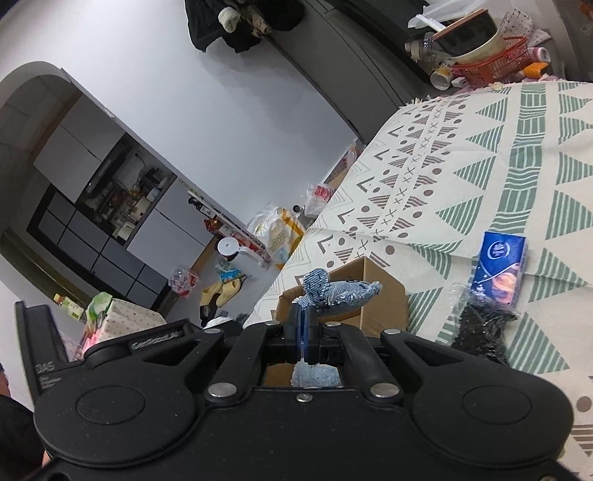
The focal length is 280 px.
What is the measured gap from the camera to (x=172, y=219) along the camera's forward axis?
2.364 metres

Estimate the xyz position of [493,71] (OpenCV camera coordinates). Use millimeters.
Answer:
(396, -360, 389)

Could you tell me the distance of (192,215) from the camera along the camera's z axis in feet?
8.026

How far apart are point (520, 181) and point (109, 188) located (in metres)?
3.154

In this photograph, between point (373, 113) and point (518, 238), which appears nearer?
point (518, 238)

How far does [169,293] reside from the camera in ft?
9.186

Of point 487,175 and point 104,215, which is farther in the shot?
point 104,215

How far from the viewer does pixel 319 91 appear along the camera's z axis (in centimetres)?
151.9

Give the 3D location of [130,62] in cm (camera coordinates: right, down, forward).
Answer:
(-88.1, -92.0, 96.7)

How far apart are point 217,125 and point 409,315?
133.0 centimetres

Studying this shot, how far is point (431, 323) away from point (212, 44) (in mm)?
1592

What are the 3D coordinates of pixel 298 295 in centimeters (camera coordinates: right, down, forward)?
(-0.8, 7.1, 37.9)

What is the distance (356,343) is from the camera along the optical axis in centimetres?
8.4

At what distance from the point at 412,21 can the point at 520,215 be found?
623mm

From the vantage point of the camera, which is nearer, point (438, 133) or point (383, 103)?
point (438, 133)

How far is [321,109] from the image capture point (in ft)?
5.083

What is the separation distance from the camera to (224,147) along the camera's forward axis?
1333 millimetres

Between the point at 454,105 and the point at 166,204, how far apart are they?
7.944 ft

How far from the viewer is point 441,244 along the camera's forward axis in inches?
13.16

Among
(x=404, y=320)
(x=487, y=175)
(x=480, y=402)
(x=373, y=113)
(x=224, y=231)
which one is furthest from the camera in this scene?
(x=224, y=231)

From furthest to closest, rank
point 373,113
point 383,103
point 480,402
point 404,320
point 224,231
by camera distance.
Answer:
point 224,231 → point 373,113 → point 383,103 → point 404,320 → point 480,402

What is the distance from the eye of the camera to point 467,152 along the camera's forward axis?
1.270ft

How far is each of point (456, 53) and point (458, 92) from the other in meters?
0.138
